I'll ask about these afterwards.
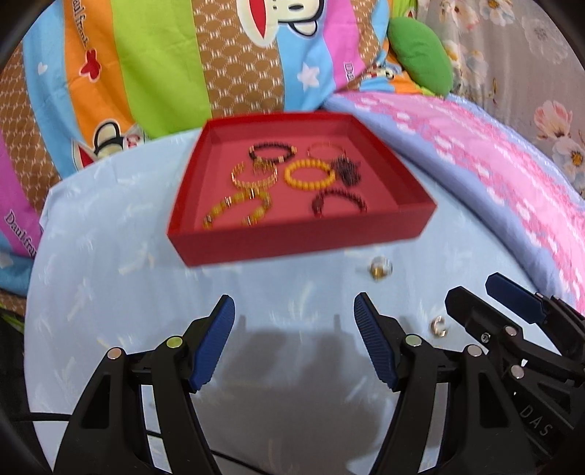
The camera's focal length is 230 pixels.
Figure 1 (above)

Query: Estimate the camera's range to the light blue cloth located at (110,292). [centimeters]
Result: Roughly 16.7 centimetres
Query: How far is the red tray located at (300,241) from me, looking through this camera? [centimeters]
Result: Roughly 18.6 centimetres
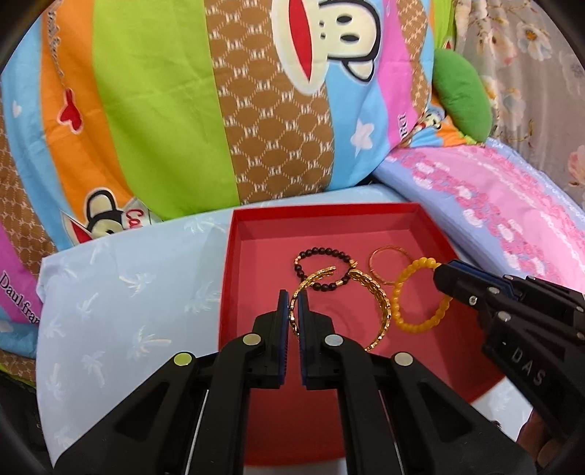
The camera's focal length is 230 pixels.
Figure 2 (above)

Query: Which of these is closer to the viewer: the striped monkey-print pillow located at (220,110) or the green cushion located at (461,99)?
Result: The striped monkey-print pillow
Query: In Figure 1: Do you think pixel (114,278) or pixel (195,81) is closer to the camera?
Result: Pixel (114,278)
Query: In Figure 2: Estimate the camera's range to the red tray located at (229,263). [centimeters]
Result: Roughly 19.8 centimetres
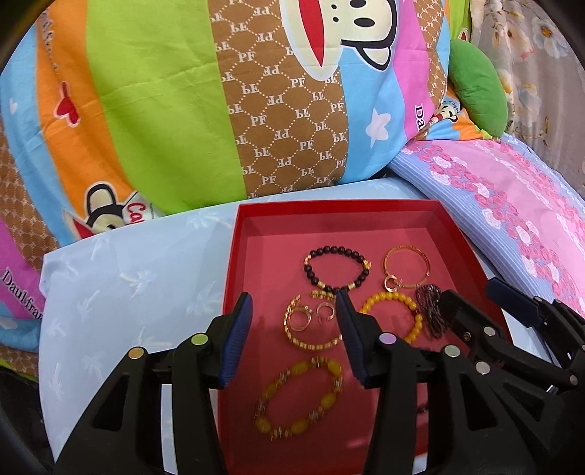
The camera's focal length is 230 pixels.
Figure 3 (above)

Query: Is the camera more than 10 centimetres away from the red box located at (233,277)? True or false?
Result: True
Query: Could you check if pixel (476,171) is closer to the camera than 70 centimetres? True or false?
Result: True
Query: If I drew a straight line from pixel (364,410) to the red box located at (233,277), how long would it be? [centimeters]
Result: Roughly 15.7 centimetres
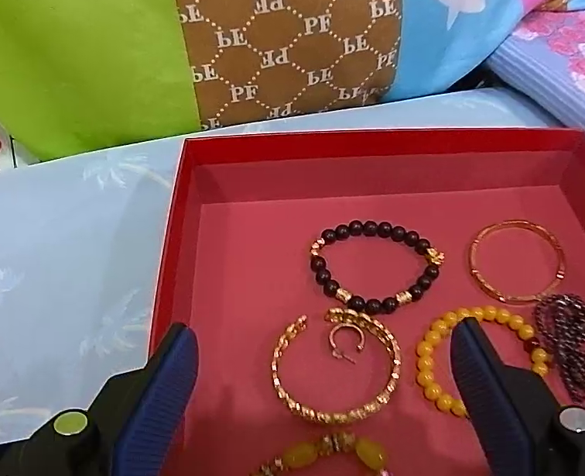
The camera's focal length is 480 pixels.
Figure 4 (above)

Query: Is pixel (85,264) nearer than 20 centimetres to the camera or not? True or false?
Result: False
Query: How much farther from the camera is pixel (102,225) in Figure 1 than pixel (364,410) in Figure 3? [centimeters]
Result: 9.0 centimetres
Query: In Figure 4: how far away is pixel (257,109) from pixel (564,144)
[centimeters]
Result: Roughly 19.8 centimetres
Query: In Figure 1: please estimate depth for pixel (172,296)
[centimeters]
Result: Roughly 17.4 centimetres
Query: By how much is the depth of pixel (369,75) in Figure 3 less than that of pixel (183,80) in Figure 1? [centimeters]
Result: 5.2 centimetres
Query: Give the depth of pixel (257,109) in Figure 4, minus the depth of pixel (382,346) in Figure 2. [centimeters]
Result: 12.3 centimetres
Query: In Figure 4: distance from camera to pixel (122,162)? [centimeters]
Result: Roughly 27.8 centimetres
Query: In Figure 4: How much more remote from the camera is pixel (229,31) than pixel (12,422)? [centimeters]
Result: Roughly 6.9 centimetres
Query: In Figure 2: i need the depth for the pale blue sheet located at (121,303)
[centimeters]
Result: Roughly 20.4 centimetres
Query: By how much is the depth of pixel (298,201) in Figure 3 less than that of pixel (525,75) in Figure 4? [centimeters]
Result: 9.4 centimetres
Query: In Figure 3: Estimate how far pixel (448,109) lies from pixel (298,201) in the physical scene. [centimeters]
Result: Roughly 51.4 centimetres
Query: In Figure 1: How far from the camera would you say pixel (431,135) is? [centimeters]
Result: Roughly 32.8 centimetres
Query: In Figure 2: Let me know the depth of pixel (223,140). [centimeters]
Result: Roughly 24.5 centimetres
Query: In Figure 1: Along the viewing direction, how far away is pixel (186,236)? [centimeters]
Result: Roughly 15.6 centimetres
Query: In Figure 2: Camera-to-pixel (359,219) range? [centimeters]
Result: Roughly 27.2 centimetres
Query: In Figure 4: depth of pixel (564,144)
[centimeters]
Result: Roughly 25.5 centimetres
